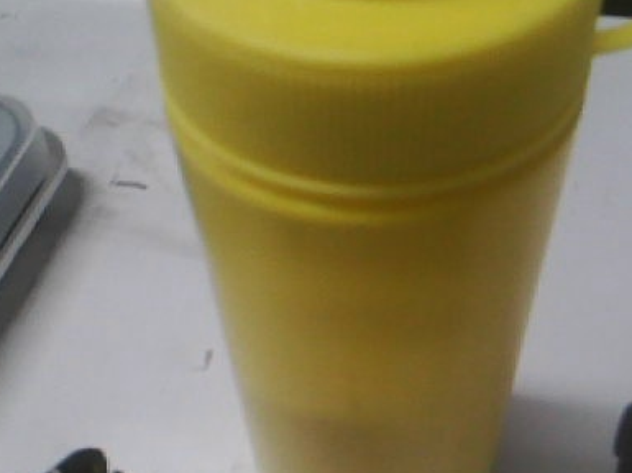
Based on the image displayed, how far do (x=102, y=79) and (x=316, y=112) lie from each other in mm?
285

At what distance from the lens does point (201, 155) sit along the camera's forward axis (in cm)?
11.9

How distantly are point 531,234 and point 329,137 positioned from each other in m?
0.05

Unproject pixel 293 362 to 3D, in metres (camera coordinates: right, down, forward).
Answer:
(-0.004, 0.023, 0.145)

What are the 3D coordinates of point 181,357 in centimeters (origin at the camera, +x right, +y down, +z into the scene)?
(-4.4, 4.0, 26.7)

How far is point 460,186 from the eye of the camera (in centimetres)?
11.1

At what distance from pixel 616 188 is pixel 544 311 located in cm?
6.7

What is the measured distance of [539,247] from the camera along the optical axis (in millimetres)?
152

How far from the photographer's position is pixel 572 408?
0.25 meters

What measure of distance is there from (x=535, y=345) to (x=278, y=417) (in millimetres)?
125

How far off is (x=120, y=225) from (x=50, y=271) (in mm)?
30

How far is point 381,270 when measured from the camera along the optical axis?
12.0 cm

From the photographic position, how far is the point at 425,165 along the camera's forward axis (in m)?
0.11

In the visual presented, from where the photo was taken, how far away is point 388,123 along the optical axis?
0.10 meters

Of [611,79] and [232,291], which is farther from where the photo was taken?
[611,79]

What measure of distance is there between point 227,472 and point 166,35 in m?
0.16

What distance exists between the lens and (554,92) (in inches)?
4.30

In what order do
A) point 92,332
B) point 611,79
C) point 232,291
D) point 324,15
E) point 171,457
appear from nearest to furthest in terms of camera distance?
point 324,15 → point 232,291 → point 171,457 → point 92,332 → point 611,79

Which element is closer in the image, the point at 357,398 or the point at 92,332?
the point at 357,398

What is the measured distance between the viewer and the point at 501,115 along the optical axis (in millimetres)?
105

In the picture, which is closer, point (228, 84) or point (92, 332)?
point (228, 84)

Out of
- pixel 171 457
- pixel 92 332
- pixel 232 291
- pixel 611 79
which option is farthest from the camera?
pixel 611 79

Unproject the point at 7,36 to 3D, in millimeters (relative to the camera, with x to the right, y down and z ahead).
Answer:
(-142, -92, 388)
